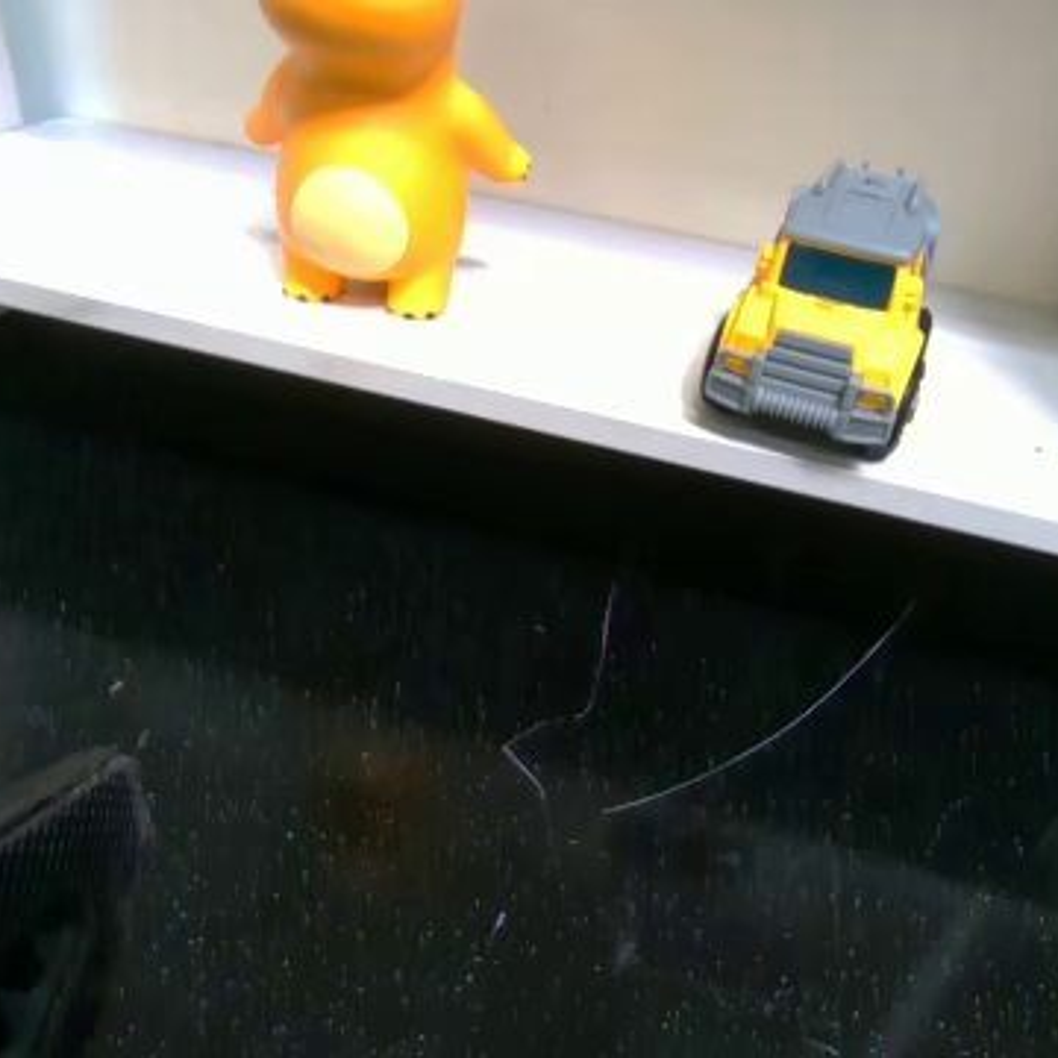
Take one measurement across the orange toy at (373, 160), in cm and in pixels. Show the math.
Actual span ≈ 8.4 cm
Endpoints: (280, 160), (530, 160)
Span in the image = 530 - 280 = 250 px
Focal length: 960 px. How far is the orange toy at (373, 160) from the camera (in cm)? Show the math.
Depth = focal length × actual span / span in the image = 960 × 8.4 / 250 = 32.3 cm
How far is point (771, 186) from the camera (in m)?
0.430
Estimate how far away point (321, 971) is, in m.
0.236
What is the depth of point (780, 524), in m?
0.418
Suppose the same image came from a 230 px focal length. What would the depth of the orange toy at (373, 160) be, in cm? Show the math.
Depth = focal length × actual span / span in the image = 230 × 8.4 / 250 = 7.7 cm
